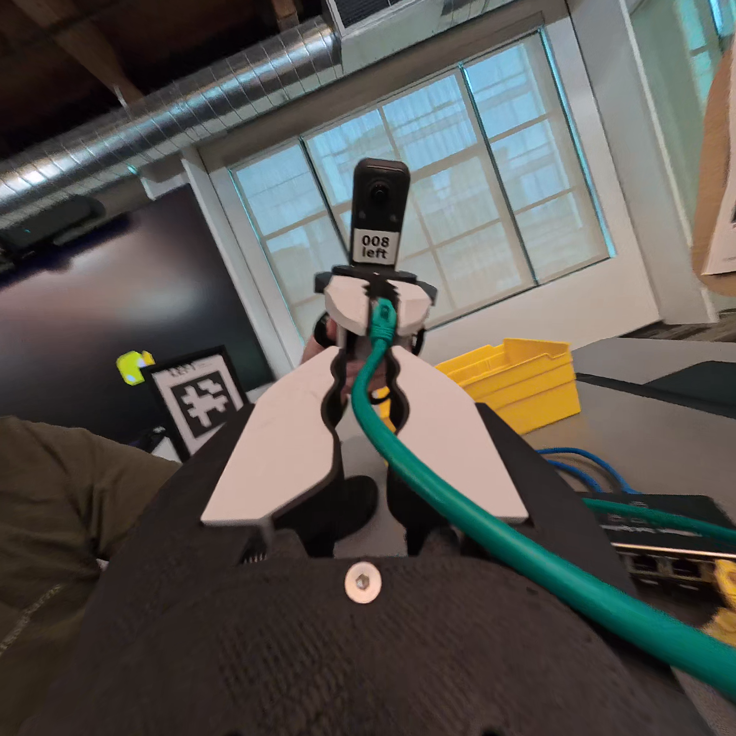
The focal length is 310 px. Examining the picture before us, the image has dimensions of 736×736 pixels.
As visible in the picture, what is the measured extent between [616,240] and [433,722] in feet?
12.24

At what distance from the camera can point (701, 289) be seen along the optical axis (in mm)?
2423

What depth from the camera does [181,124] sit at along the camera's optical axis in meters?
2.09

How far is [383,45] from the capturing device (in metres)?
2.07

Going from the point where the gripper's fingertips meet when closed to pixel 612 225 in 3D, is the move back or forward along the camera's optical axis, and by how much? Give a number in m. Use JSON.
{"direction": "forward", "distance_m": 2.622}

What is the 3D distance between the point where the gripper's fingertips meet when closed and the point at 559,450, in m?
0.31

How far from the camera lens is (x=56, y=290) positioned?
1448 mm

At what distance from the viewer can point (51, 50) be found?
78.43 inches

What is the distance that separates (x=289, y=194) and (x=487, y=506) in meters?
3.34

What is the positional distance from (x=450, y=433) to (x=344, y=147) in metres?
3.41

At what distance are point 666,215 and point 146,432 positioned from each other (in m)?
3.92

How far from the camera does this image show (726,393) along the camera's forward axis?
349 mm

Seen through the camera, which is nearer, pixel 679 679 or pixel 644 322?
pixel 679 679

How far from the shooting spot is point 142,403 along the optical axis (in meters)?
1.51

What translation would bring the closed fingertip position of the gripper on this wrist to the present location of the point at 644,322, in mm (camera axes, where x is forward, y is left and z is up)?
(2690, -2541, 407)

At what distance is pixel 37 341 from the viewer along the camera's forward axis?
1478 mm

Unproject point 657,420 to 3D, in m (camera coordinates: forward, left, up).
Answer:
(0.350, -0.328, -0.060)

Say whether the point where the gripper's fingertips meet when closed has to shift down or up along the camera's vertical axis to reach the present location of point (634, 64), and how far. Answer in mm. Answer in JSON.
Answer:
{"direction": "up", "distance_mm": 2232}

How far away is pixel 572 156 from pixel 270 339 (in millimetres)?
3178

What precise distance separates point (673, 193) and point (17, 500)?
143.91 inches

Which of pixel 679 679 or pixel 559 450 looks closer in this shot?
pixel 679 679

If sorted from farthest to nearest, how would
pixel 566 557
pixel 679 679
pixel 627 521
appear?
pixel 627 521
pixel 679 679
pixel 566 557

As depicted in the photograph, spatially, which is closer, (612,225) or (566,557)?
(566,557)

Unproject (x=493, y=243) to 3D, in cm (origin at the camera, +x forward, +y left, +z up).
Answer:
(287.8, -117.4, 115.6)

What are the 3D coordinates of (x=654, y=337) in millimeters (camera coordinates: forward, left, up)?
(2626, -2433, 259)

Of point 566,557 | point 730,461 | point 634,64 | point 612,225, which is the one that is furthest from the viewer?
point 612,225

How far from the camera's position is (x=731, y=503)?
8.98 inches
